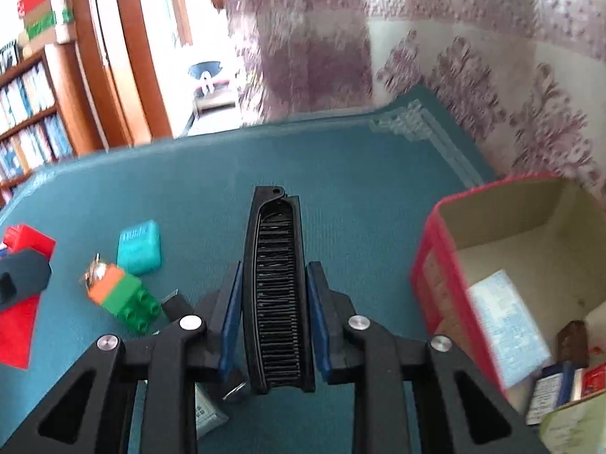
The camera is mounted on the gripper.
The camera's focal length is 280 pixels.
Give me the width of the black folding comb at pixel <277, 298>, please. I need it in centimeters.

2.5 cm

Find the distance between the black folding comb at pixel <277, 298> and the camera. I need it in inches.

4.0 in

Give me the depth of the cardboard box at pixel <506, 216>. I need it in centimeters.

16.2 cm

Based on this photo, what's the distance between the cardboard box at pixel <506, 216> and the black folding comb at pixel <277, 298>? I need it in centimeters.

19.2 cm

